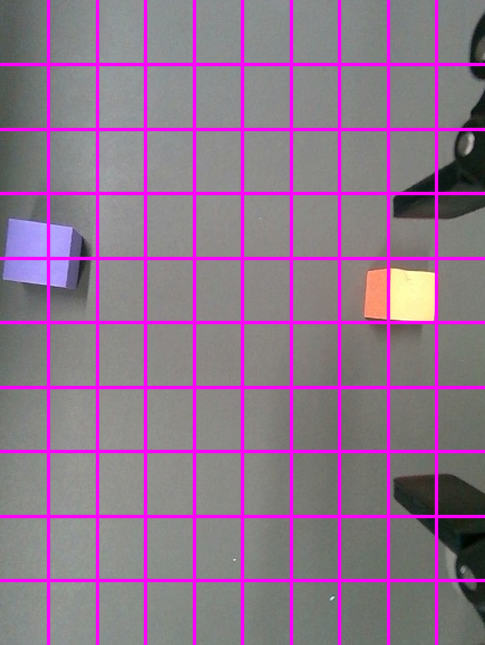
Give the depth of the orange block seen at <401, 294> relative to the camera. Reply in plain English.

Measured from the camera, the orange block seen at <401, 294> is 51.1 cm away.

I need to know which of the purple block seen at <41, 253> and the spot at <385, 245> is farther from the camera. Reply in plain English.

Measured from the camera, the farther of the purple block seen at <41, 253> and the spot at <385, 245> is the spot at <385, 245>.

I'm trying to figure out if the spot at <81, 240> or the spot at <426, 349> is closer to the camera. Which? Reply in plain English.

In the depth comparison of the spot at <81, 240> and the spot at <426, 349>, the closer one is the spot at <81, 240>.

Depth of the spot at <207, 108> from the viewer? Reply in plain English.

The distance between the lens and the spot at <207, 108> is 51.8 cm.

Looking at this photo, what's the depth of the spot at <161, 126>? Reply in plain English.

The spot at <161, 126> has a depth from the camera of 50.9 cm.

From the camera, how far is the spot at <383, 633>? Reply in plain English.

Along the camera's viewing axis, the spot at <383, 633> is 60.1 cm out.

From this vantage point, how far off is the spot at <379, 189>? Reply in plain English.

Seen from the camera, the spot at <379, 189> lies at a depth of 56.4 cm.

